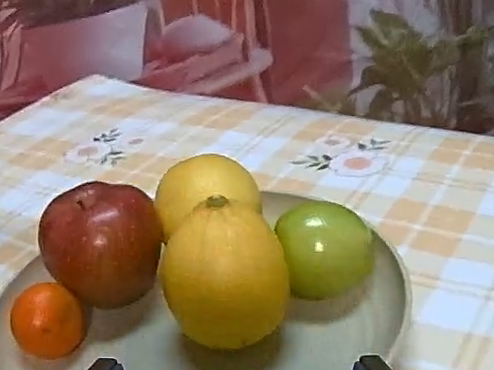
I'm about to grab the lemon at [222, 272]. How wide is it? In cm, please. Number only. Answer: 5.4
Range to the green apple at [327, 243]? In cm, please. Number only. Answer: 30.5
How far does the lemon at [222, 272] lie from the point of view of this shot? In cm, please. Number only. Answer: 27.3
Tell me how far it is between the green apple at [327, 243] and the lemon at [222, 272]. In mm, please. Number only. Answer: 58
